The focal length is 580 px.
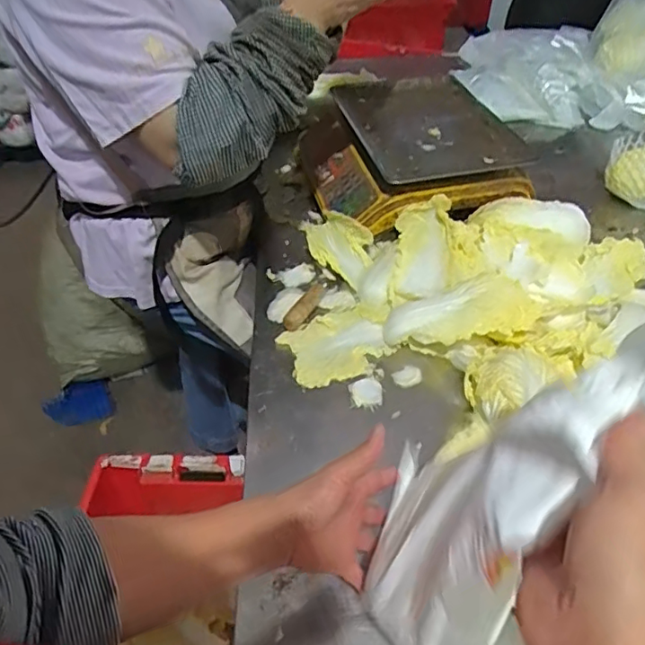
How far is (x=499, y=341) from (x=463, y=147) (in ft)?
1.239

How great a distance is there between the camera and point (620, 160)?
974mm

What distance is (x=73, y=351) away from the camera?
1774mm

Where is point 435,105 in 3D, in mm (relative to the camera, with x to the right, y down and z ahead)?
(214, -412, 1093)

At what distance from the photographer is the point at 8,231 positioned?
79.52 inches

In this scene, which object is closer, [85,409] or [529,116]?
[529,116]

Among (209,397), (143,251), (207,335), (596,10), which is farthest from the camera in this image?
(596,10)

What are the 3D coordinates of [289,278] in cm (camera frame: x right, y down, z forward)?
(-5.0, -6.8, 87.6)

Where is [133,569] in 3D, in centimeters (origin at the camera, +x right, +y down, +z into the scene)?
(-12.6, 16.5, 38.4)

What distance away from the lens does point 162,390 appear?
5.864 feet

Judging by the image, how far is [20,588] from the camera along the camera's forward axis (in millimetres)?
306

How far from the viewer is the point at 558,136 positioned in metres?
1.246

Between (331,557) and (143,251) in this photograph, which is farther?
(143,251)

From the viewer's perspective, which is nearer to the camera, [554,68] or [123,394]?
[554,68]

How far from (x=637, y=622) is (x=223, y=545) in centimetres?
29.8

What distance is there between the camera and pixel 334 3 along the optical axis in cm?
65.0

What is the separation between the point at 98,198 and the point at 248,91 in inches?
12.15

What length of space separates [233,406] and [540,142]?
0.923 m

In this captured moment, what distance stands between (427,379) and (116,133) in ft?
1.499

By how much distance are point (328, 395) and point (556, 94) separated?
35.69 inches

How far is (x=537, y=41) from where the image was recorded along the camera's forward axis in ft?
4.647

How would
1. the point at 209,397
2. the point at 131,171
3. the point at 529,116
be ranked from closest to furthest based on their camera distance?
the point at 131,171
the point at 529,116
the point at 209,397

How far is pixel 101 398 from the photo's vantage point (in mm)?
1728
